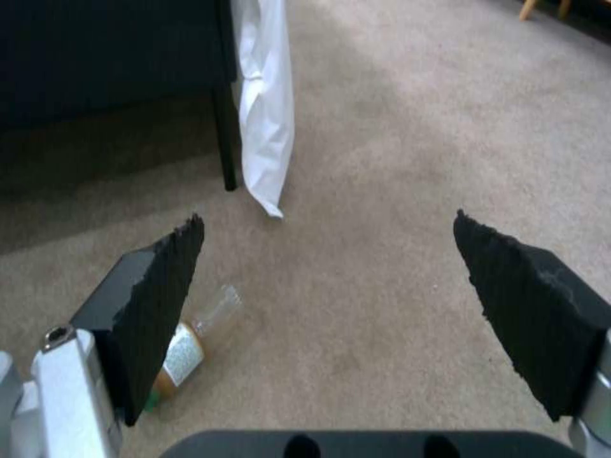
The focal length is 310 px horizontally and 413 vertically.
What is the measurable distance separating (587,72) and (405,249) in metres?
0.980

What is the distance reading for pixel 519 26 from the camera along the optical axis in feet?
4.183

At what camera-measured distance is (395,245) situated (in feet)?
1.959

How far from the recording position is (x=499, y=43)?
1.170 meters

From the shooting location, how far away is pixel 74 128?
816 mm

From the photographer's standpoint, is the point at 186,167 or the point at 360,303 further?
the point at 186,167

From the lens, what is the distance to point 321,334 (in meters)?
0.492

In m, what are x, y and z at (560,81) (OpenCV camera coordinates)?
(0.838, -0.362, 0.999)

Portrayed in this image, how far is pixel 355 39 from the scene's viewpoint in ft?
3.851

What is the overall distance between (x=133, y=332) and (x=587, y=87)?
1357mm

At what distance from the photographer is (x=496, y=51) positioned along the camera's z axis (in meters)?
1.125

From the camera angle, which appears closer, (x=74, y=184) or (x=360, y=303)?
(x=360, y=303)

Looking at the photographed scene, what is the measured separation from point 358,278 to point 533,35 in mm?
1239

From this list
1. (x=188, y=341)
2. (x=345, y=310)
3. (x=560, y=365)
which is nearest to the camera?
(x=560, y=365)

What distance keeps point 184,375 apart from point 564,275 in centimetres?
44.3

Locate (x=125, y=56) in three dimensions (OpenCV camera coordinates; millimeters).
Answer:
(-269, -196, 466)

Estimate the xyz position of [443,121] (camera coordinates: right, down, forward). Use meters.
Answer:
(0.387, -0.224, 0.854)

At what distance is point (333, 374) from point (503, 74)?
3.308 feet

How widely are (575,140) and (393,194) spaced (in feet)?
1.806

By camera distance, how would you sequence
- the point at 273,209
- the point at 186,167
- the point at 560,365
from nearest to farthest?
the point at 560,365, the point at 273,209, the point at 186,167

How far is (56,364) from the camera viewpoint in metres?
0.063

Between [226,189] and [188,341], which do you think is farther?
[226,189]

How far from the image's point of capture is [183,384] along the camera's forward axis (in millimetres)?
451
